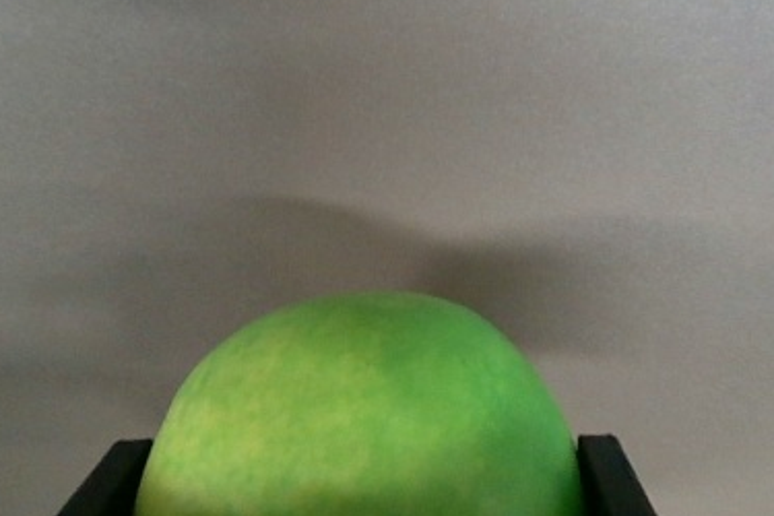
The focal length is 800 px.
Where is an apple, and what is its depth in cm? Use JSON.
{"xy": [362, 484], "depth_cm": 11.6}
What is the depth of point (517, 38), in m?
0.180
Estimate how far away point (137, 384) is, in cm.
22.1
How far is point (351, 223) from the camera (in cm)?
19.9
